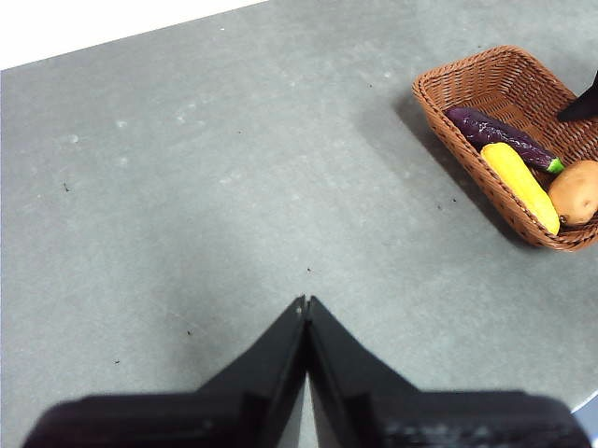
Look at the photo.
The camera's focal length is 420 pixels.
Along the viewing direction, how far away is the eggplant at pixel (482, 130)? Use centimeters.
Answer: ~55.4 cm
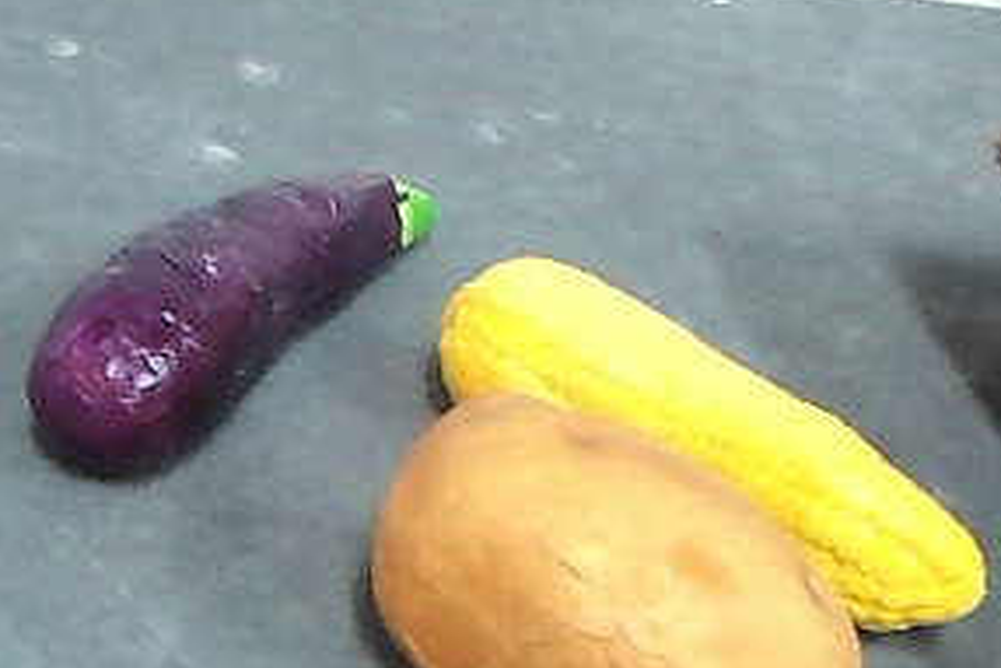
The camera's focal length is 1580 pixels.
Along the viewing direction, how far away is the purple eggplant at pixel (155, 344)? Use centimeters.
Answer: ~32.9 cm
